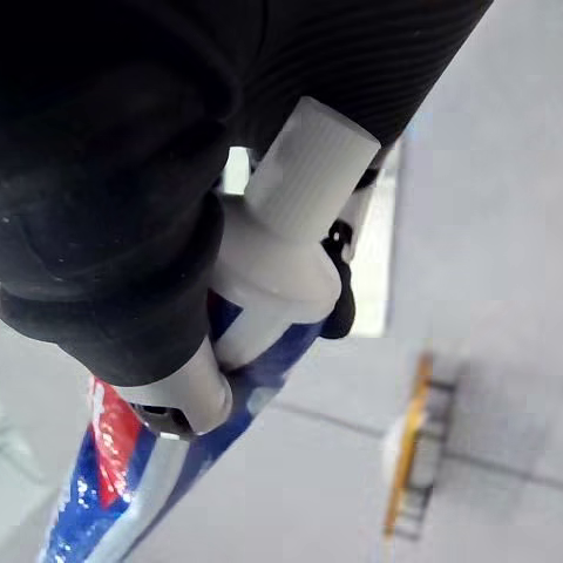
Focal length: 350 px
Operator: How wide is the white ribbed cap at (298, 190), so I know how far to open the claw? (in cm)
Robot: 2.4 cm
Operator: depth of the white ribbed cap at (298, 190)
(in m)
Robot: 0.088 m
